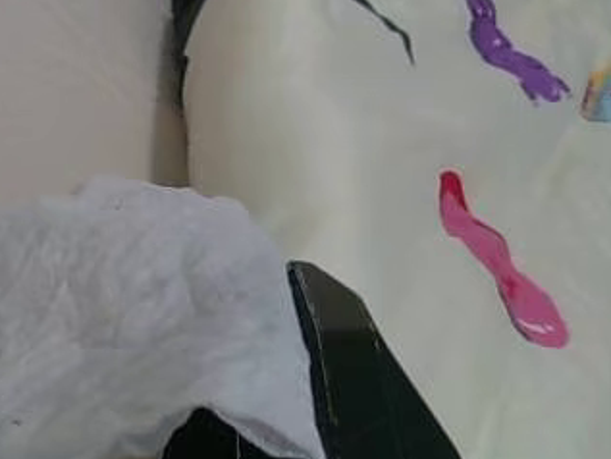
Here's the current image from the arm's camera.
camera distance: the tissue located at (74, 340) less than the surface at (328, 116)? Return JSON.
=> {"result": true}
